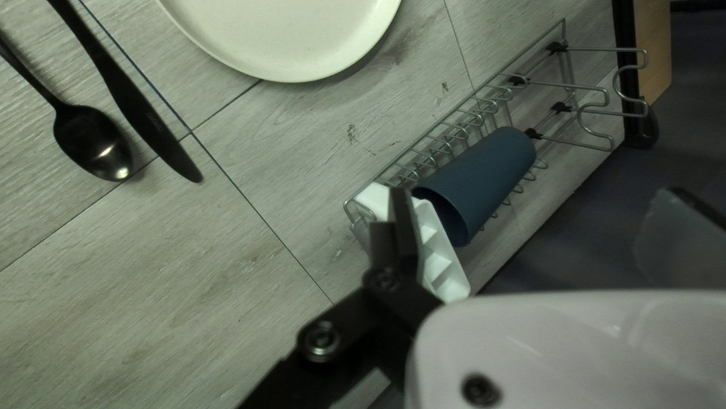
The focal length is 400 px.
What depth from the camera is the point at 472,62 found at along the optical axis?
509 millimetres

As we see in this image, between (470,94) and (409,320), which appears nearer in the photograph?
(409,320)

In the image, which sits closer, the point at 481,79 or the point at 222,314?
the point at 222,314

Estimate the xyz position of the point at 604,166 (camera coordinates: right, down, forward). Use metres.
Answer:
(0.452, -0.065, 0.749)

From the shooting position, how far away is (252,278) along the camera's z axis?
0.439 metres

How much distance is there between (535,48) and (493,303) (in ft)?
1.882

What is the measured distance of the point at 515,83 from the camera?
21.77 inches

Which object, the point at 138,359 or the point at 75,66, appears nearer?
the point at 75,66

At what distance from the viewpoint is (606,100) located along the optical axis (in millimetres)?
635

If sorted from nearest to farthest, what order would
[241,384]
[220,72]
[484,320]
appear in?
[484,320] → [220,72] → [241,384]

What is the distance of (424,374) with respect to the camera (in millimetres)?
72

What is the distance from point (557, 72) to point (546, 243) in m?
0.284

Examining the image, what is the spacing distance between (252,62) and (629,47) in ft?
2.009

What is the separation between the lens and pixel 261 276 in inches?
17.47

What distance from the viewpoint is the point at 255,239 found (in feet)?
1.401

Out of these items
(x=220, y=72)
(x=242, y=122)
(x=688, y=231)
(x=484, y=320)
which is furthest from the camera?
(x=242, y=122)

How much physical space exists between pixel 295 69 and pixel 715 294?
14.15 inches

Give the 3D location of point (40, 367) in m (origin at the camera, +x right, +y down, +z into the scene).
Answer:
(-0.279, 0.144, 0.356)

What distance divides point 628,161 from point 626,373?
0.808 metres

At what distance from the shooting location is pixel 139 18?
0.317 m

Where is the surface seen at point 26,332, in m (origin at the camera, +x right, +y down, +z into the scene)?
(-0.280, 0.109, 0.342)

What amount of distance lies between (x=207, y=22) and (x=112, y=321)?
0.280m

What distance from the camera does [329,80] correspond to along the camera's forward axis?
1.364 feet
